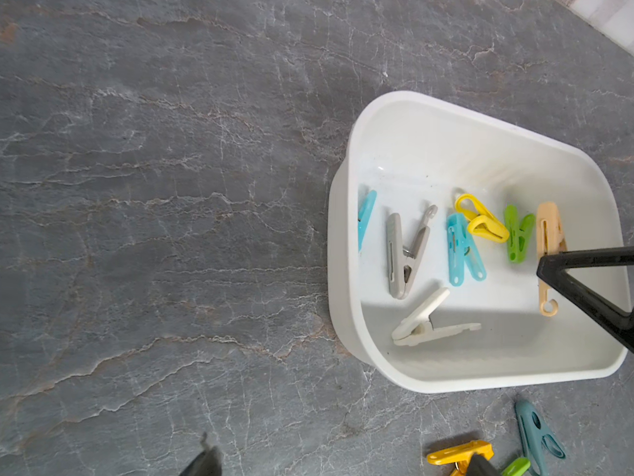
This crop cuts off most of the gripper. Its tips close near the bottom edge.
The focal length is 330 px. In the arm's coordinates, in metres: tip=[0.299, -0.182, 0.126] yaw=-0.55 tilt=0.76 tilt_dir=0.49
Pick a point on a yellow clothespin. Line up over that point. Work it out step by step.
Yellow clothespin: pixel (485, 226)
Spot straight below the gripper: (256, 402)
Gap right in the picture ~ 0.175 m
Gap up in the picture ~ 0.120 m
Picture right, in the arm's axes = (cos(yaw), sin(yaw)) = (cos(-0.55), sin(-0.55)) = (0.853, -0.523)
Picture up, in the arm's axes = (-sin(yaw), cos(yaw)) = (0.523, 0.853)
Move = gap right * picture right + gap up * picture up = 0.175 * (0.853, -0.523) + 0.120 * (0.523, 0.853) = (0.212, 0.011) m
Goal = tip + move = (0.299, -0.182) + (0.212, 0.011) = (0.511, -0.171) m
Length of the move = sqrt(0.212**2 + 0.011**2) = 0.212 m
Lined up already (within 0.02 m)? 0.212 >= 0.02, so no
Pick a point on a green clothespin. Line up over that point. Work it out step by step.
Green clothespin: pixel (521, 230)
Spot straight below the gripper: (256, 402)
Gap right in the picture ~ 0.237 m
Gap up in the picture ~ 0.129 m
Picture right, in the arm's axes = (cos(yaw), sin(yaw)) = (cos(-0.55), sin(-0.55)) = (0.853, -0.523)
Picture up, in the arm's axes = (-sin(yaw), cos(yaw)) = (0.523, 0.853)
Move = gap right * picture right + gap up * picture up = 0.237 * (0.853, -0.523) + 0.129 * (0.523, 0.853) = (0.270, -0.014) m
Goal = tip + move = (0.299, -0.182) + (0.270, -0.014) = (0.569, -0.196) m
Length of the move = sqrt(0.270**2 + (-0.014)**2) = 0.270 m
Lined up already (within 0.02 m)? 0.270 >= 0.02, so no
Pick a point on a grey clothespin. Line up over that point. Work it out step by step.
Grey clothespin: pixel (404, 258)
Spot straight below the gripper: (256, 402)
Gap right in the picture ~ 0.099 m
Gap up in the picture ~ 0.089 m
Picture right, in the arm's axes = (cos(yaw), sin(yaw)) = (cos(-0.55), sin(-0.55)) = (0.853, -0.523)
Picture up, in the arm's axes = (-sin(yaw), cos(yaw)) = (0.523, 0.853)
Move = gap right * picture right + gap up * picture up = 0.099 * (0.853, -0.523) + 0.089 * (0.523, 0.853) = (0.131, 0.024) m
Goal = tip + move = (0.299, -0.182) + (0.131, 0.024) = (0.430, -0.158) m
Length of the move = sqrt(0.131**2 + 0.024**2) = 0.133 m
Lined up already (within 0.02 m)? 0.133 >= 0.02, so no
